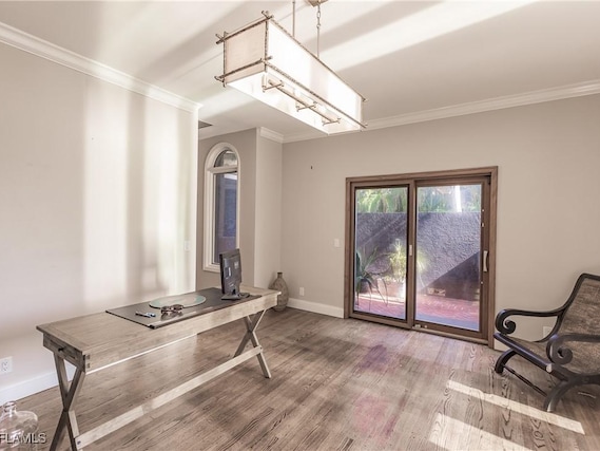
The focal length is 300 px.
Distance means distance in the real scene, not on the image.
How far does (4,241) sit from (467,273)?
4345 millimetres

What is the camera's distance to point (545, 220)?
2993 mm

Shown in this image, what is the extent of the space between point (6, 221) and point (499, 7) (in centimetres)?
371

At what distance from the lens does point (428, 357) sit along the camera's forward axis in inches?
120

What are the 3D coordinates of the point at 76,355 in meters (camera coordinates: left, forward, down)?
(1.14, 1.59, 0.67)

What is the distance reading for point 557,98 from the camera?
2924 millimetres

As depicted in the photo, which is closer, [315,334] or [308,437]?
[308,437]

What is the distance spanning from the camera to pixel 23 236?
2.39 m

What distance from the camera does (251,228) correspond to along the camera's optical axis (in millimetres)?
4468

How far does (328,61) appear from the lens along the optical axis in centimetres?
254

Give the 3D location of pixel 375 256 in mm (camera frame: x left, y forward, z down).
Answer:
(-1061, 4142, 424)

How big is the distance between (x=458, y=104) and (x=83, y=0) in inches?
136

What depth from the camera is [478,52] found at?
2336 mm

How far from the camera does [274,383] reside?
99.6 inches

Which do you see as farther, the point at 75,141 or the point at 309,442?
the point at 75,141

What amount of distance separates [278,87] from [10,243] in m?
2.31

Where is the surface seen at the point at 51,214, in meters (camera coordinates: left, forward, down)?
(2.02, 2.52, -0.09)

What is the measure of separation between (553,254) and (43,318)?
15.3ft

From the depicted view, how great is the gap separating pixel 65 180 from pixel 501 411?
3.87m

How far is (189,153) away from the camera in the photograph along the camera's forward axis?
3576mm

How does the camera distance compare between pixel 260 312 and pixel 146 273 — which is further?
pixel 146 273

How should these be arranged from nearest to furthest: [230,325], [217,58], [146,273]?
[217,58] < [146,273] < [230,325]

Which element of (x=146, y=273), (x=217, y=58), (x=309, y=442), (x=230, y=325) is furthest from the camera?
(x=230, y=325)
